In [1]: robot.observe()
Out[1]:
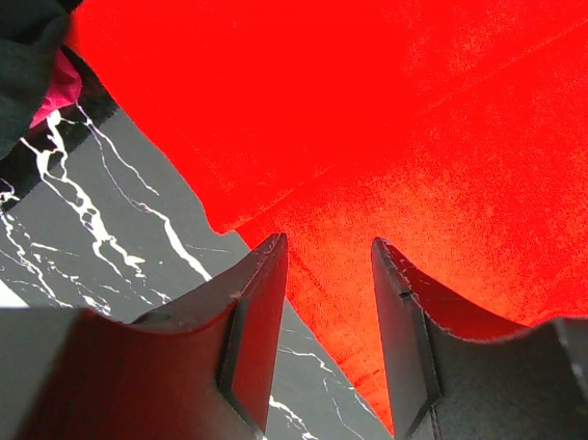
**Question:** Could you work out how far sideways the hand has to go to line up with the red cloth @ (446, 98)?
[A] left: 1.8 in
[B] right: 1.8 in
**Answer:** B

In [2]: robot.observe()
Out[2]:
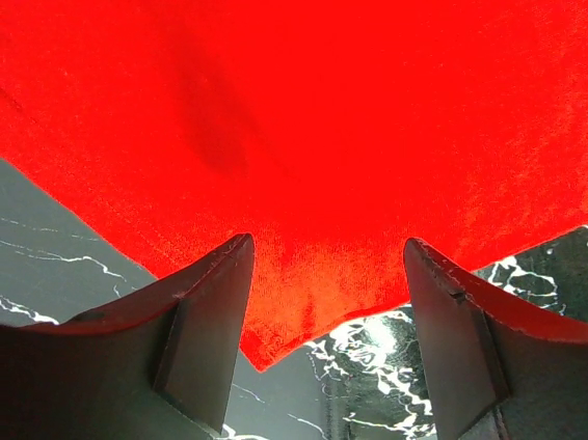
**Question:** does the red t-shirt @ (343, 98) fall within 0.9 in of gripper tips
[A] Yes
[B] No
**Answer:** B

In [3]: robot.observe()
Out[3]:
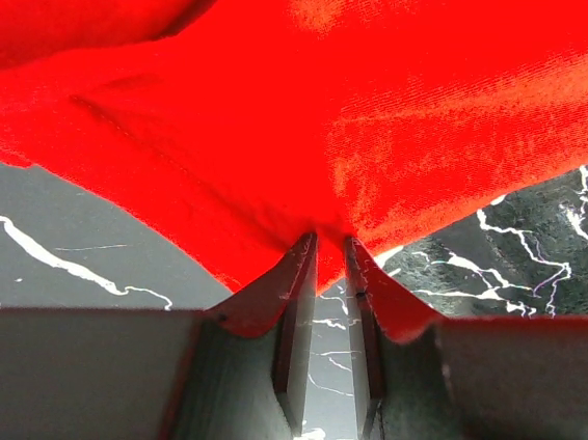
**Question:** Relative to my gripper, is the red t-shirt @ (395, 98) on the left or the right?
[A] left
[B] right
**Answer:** B

